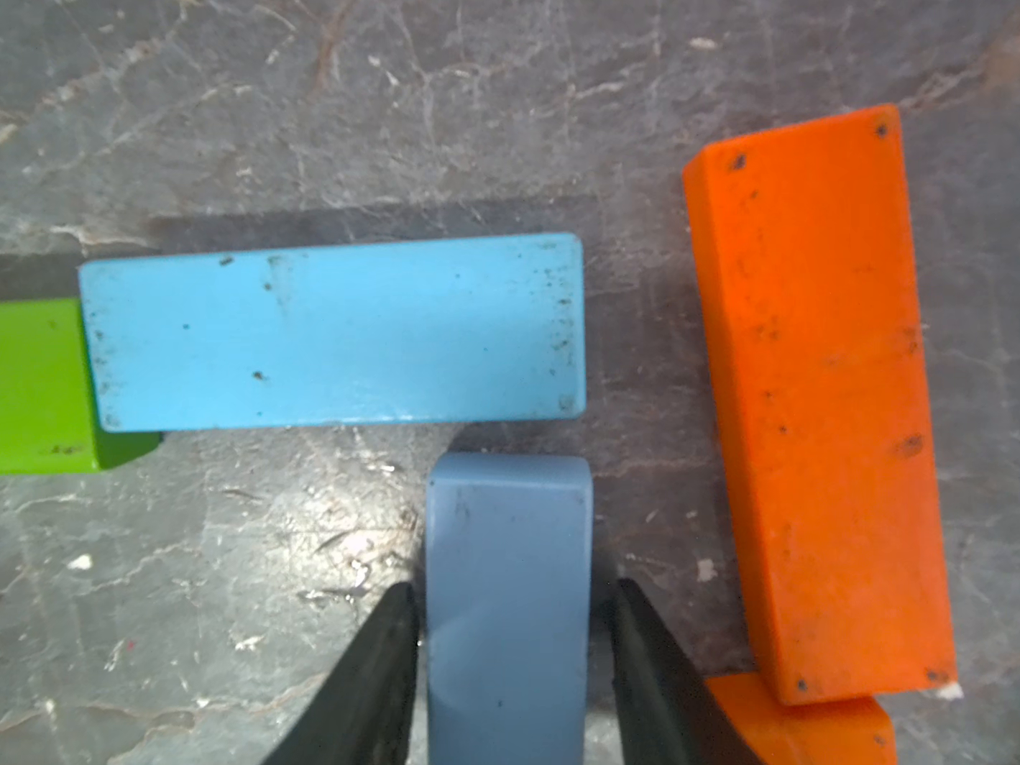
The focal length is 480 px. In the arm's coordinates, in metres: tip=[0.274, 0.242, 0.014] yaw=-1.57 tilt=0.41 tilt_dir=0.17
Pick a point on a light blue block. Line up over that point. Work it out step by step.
Light blue block: at (332, 332)
Where the gripper would land: (520, 621)
Error right in the image ≈ -0.032 m
Error up in the image ≈ 0.053 m
Image right, in the arm's axes = (cos(yaw), sin(yaw)) = (cos(-1.57), sin(-1.57)) = (0.001, -1.000)
Image up, in the arm's axes = (-sin(yaw), cos(yaw)) = (1.000, 0.001)
Move = error right × image right + error up × image up = -0.032 × (0.001, -1.000) + 0.053 × (1.000, 0.001) = (0.053, 0.032) m
Target = tip + move = (0.274, 0.242) + (0.053, 0.032) = (0.327, 0.274) m
Distance to move = √(0.053² + 0.032²) = 0.062 m
Lined up before the move (within 0.02 m)? 0.062 ≥ 0.02, so no
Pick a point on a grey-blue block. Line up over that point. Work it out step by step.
Grey-blue block: at (512, 519)
Where the gripper would land: (520, 621)
Error right in the image ≈ -0.001 m
Error up in the image ≈ 0.023 m
Image right, in the arm's axes = (cos(yaw), sin(yaw)) = (cos(-1.57), sin(-1.57)) = (0.001, -1.000)
Image up, in the arm's axes = (-sin(yaw), cos(yaw)) = (1.000, 0.001)
Move = error right × image right + error up × image up = -0.001 × (0.001, -1.000) + 0.023 × (1.000, 0.001) = (0.023, 0.001) m
Target = tip + move = (0.274, 0.242) + (0.023, 0.001) = (0.297, 0.243) m
Distance to move = √(0.023² + 0.001²) = 0.023 m
Lined up before the move (within 0.02 m)? 0.023 ≥ 0.02, so no
